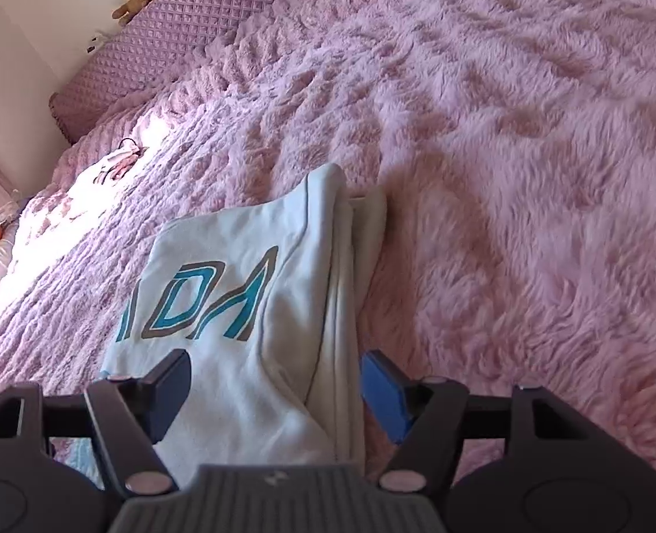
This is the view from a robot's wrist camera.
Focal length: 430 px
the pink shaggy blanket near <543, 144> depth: 228 millimetres
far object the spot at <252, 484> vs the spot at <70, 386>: the spot at <70, 386>
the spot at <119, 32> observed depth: 1713 millimetres
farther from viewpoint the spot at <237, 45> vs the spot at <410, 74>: the spot at <237, 45>
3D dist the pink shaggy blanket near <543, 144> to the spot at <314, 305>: 164 millimetres
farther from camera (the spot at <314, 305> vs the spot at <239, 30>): the spot at <239, 30>
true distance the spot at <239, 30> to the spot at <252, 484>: 1738 millimetres
